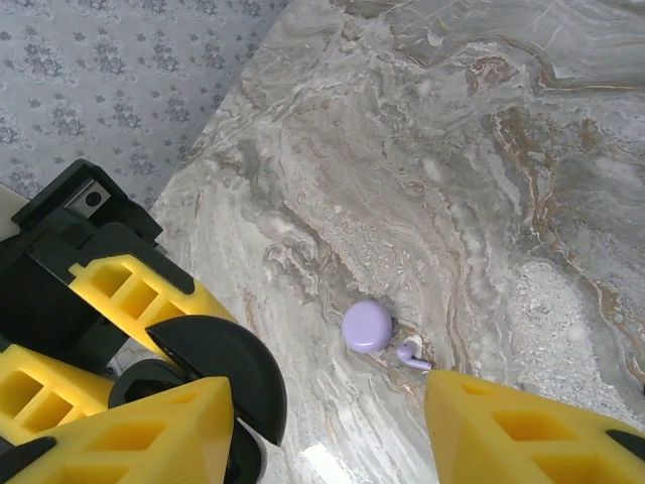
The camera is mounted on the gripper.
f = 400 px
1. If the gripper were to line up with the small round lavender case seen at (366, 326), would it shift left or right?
Right
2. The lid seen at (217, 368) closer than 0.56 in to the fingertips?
Nope
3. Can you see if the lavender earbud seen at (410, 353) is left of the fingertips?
Nope
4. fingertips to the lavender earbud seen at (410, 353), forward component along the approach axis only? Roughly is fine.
Approximately 20 cm
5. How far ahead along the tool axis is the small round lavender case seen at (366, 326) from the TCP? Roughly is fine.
Approximately 23 cm
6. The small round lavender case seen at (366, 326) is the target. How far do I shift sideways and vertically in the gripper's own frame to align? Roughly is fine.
Right by 4 cm, then down by 15 cm
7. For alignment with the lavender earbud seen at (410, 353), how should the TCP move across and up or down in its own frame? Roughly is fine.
Right by 8 cm, then down by 16 cm
